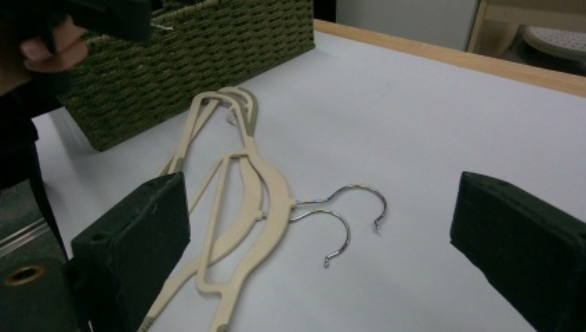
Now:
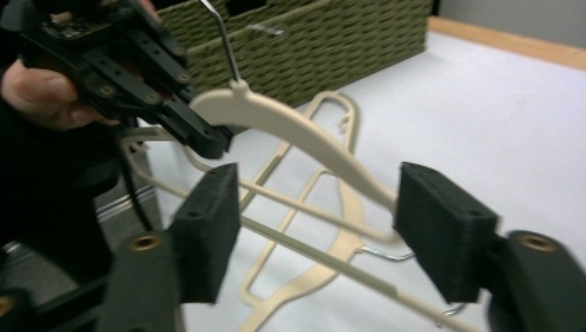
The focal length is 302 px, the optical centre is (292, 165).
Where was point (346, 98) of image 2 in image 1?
[245, 92]
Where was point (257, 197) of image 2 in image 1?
hidden
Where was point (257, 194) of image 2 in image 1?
hidden
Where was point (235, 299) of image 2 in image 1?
hidden
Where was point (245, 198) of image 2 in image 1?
hidden
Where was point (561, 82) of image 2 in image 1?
[415, 68]
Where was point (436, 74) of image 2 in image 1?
[323, 66]
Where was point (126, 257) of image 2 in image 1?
on the gripper
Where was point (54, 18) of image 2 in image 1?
out of view
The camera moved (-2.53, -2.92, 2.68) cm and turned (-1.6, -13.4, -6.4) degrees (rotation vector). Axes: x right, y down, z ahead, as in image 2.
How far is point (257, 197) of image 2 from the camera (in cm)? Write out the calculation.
Same point in image 1: hidden, so can't triangulate
Depth by eye: about 30.5 cm
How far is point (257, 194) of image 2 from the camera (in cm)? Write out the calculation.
Same point in image 1: hidden, so can't triangulate
Depth by eye: about 30.7 cm
